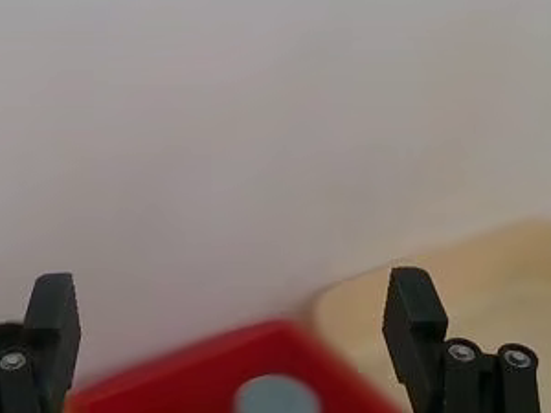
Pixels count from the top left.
(1) How far does pixel (212, 0) lie from the point of view of this shot in centimeters? Return JSON.
Solution: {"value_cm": 39.0}
(2) How far does the camera sit from pixel (215, 224) in centimeters? Return JSON.
Solution: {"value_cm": 46.3}
(3) How far from the camera would you say pixel (395, 144) is in centimeters? Return JSON.
Solution: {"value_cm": 55.0}
(4) What is the distance between the camera and pixel (313, 182) in centimeters? Return JSON.
Solution: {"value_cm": 50.8}
(5) How far is pixel (256, 325) from where the picture was taken in centimeters? Return JSON.
Solution: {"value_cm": 54.2}
(6) Depth check: which is nearer the camera, pixel (63, 2) or pixel (195, 360)? Return JSON.
Solution: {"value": "pixel (63, 2)"}
